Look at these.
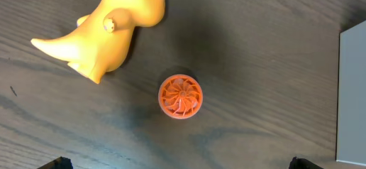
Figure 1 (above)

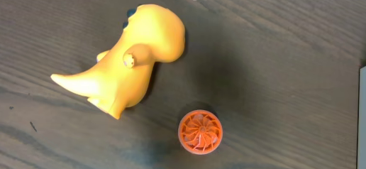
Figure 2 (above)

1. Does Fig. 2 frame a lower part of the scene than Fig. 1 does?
No.
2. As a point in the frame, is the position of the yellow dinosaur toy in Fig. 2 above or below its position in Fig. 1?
Below.
